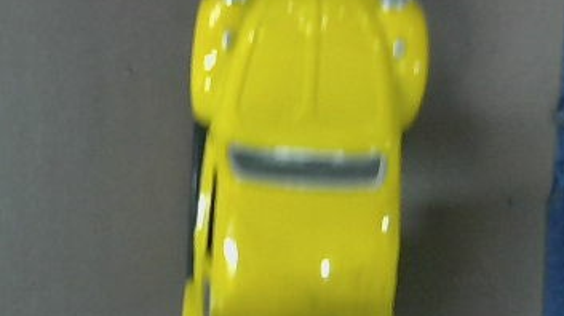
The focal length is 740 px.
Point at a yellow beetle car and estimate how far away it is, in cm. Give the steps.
Location: (310, 59)
Endpoints: (193, 195), (399, 211)
Apparent size = sqrt((399 - 193)**2 + (211 - 195)**2) = 207 px
Physical size ~ 4.1 cm
Depth = focal length * physical size / apparent size = 740 * 4.1 / 207 = 14.7 cm
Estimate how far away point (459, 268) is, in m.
0.175
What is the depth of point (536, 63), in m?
0.166
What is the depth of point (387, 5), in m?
0.141
